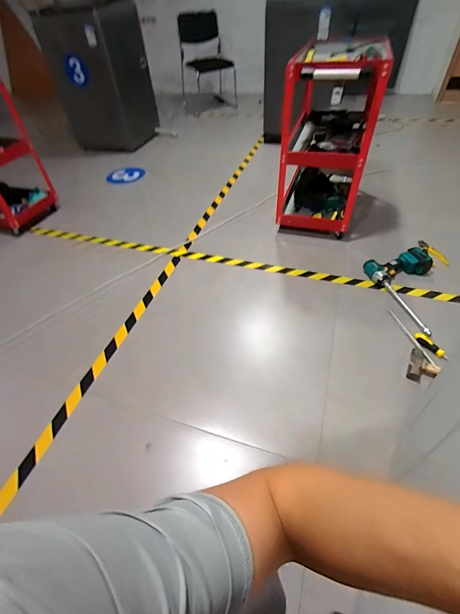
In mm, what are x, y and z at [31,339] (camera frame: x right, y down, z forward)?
(-801, 130, 1204)

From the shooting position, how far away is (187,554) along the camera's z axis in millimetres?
187

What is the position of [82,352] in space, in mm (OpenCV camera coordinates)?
(-657, 201, 1327)

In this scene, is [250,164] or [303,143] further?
[250,164]

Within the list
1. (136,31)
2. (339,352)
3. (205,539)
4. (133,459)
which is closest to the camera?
(205,539)

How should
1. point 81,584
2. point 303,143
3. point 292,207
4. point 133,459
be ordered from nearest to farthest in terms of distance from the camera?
1. point 81,584
2. point 133,459
3. point 303,143
4. point 292,207

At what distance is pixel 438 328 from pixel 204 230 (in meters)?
1.158

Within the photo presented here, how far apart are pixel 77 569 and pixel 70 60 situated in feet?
8.489

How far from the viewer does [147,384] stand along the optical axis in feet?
3.321

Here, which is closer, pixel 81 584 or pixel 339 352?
pixel 81 584

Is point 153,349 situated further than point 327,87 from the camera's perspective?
No

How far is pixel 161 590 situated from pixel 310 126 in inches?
73.73

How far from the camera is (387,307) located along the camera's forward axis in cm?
115.9

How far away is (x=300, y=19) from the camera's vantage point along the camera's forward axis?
5.944 feet

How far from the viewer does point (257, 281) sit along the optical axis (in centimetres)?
133.1

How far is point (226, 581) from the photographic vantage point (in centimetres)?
19.1

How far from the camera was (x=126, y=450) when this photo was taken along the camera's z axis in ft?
2.849

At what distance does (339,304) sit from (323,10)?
72.31 inches

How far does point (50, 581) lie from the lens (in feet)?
0.452

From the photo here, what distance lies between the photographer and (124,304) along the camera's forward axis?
54.65 inches

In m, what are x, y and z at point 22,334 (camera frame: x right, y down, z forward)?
(-0.823, 0.109, 1.183)

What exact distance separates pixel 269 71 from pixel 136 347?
2056 mm

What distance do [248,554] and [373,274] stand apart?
48.37 inches
